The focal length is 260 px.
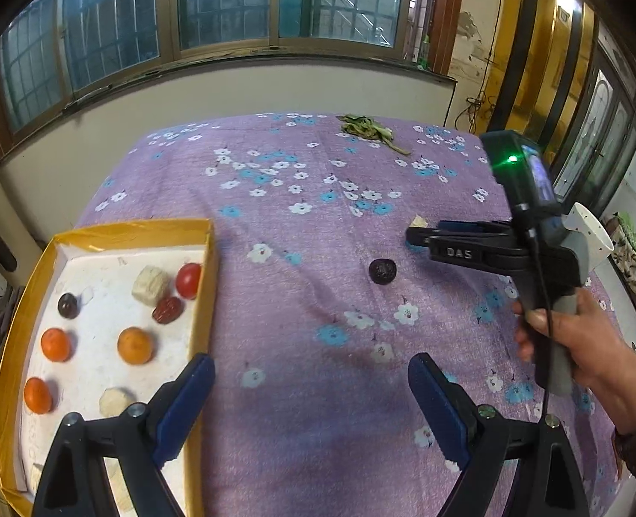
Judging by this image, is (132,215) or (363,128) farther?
(363,128)

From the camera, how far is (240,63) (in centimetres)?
85.2

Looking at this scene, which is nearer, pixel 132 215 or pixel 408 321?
pixel 408 321

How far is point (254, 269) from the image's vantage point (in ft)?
0.806

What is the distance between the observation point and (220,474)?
0.415 feet

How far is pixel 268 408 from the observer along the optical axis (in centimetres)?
16.5

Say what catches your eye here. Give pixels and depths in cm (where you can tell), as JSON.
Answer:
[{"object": "white cup", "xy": [591, 239]}, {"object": "purple floral cloth", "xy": [315, 330], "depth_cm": 20.9}, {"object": "yellow-rimmed tray", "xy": [210, 278], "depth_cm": 20.9}, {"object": "red date", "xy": [167, 310], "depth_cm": 19.4}, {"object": "dark plum", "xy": [67, 305]}, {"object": "red tomato", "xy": [188, 279], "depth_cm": 20.4}]

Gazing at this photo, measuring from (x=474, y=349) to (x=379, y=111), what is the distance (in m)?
1.247

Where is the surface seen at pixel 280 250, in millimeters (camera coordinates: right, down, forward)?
(-38, -8, 260)

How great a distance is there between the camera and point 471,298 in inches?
9.51

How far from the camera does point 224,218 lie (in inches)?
11.32

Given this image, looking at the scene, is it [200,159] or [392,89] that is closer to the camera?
[200,159]

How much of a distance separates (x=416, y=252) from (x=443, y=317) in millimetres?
81

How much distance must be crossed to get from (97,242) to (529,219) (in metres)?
0.400

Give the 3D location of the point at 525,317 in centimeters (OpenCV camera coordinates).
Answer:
(17.1, 4.4, 16.2)

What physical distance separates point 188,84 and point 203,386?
123.1cm

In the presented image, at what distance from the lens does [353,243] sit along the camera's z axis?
10.88 inches

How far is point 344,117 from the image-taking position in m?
0.514
